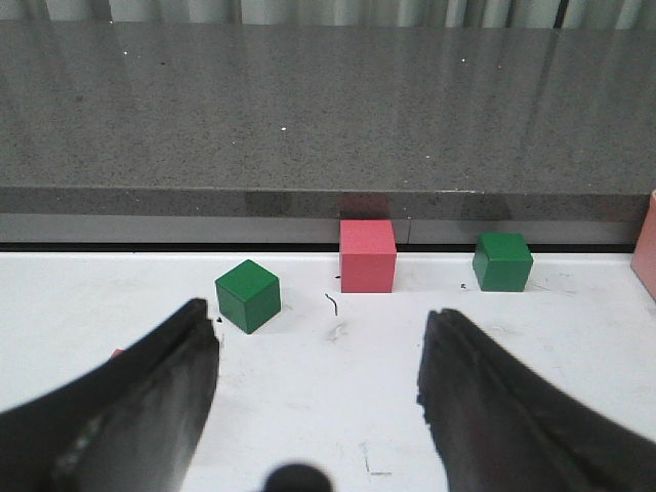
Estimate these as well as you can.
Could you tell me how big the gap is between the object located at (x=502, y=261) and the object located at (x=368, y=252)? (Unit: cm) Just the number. 9.7
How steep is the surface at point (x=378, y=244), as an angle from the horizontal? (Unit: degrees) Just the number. 1
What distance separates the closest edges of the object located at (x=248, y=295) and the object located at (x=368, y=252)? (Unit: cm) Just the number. 7.0
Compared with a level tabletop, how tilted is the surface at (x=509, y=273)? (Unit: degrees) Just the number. 89
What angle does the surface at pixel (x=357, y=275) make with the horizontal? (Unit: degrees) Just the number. 88
